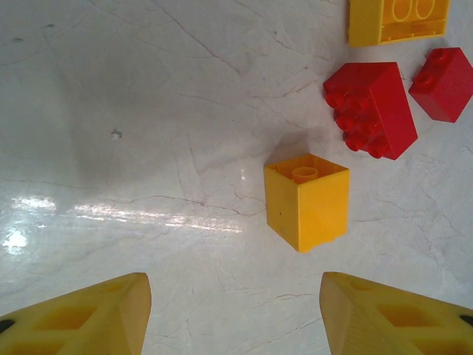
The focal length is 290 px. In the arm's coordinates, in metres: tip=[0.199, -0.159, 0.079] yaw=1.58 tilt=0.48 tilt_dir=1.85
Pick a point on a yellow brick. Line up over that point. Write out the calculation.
Yellow brick: at (307, 200)
Going straight down, the gripper lands at: (177, 212)
Gap right in the image: about 0.053 m
Gap up in the image: about 0.009 m
Image right, in the arm's axes = (cos(yaw), sin(yaw)) = (cos(1.58), sin(1.58)) = (-0.009, 1.000)
Image up, in the arm's axes = (-sin(yaw), cos(yaw)) = (-1.000, -0.009)
Move = gap right * image right + gap up * image up = 0.053 * (-0.009, 1.000) + 0.009 * (-1.000, -0.009) = (-0.009, 0.053) m
Goal = tip + move = (0.199, -0.159) + (-0.009, 0.053) = (0.190, -0.106) m
Distance to move = sqrt((-0.009)^2 + 0.053^2) = 0.054 m
Lined up before moving (within 0.02 m)? 0.054 >= 0.02, so no
